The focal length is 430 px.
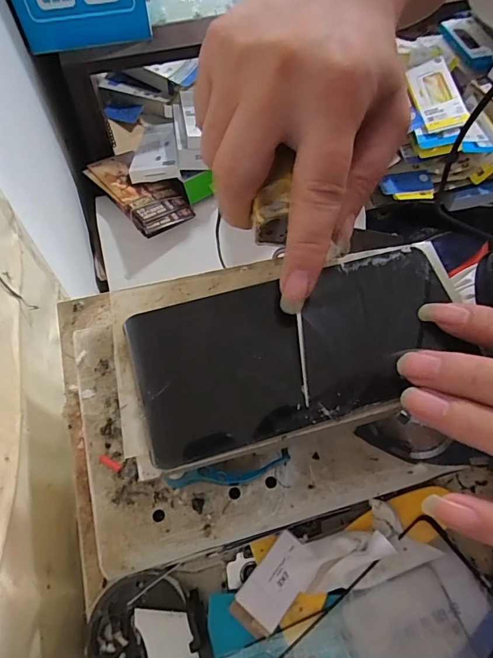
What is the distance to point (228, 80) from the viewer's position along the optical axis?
0.605 ft

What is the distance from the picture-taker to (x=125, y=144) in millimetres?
1060

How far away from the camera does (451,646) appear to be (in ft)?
0.787

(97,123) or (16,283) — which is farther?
(97,123)

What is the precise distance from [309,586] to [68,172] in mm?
862

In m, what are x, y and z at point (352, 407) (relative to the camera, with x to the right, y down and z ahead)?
(0.046, 0.034, 0.183)

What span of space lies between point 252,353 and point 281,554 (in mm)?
135

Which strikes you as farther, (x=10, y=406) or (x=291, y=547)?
(x=10, y=406)

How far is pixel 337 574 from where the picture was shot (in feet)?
0.793

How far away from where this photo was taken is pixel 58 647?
0.319 metres

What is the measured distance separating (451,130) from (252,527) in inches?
37.91

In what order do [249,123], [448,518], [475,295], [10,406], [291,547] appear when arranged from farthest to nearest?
[475,295]
[10,406]
[291,547]
[249,123]
[448,518]

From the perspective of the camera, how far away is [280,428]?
17.9cm

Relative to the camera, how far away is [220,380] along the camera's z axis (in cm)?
18.7

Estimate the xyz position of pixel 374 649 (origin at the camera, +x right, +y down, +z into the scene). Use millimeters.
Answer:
(71, 179, 238)

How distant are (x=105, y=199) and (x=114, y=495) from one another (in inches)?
32.30

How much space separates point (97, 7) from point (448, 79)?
718 millimetres

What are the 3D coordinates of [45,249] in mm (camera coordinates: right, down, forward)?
(-415, -164, 876)

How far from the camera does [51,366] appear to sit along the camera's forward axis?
467 millimetres

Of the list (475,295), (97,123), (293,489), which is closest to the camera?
(293,489)

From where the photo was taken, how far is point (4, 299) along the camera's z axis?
1.251ft

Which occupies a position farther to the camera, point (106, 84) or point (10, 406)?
point (106, 84)

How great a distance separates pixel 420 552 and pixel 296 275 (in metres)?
0.197
